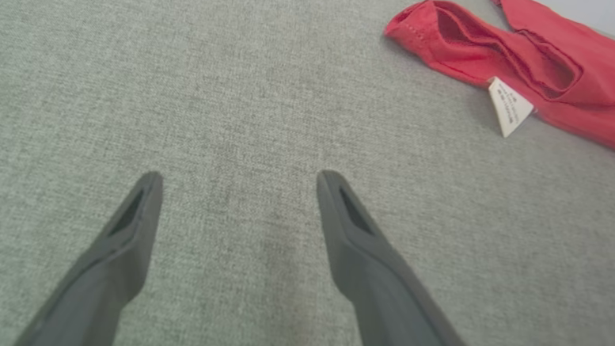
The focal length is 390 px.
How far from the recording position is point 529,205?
181mm

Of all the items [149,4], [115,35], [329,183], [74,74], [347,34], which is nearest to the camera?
[329,183]

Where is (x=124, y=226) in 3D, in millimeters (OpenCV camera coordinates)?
(-42, 12, 82)

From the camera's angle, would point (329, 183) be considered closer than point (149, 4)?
Yes

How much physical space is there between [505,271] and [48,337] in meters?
0.15

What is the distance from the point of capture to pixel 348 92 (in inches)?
7.33

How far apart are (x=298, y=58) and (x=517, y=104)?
11.1cm

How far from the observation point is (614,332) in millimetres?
159

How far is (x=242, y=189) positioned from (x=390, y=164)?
65 mm

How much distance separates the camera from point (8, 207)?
0.343 ft

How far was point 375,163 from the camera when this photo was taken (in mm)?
164

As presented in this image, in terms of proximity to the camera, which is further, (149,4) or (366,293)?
(149,4)

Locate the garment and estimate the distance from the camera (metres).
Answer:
(583,76), 0.225 metres

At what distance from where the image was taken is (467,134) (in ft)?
0.64

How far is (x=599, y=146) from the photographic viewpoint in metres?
0.23

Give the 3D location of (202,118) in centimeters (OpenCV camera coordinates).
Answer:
(-4.2, -2.2, 14.8)

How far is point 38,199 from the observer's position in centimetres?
10.9

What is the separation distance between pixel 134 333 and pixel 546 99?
22.7 cm
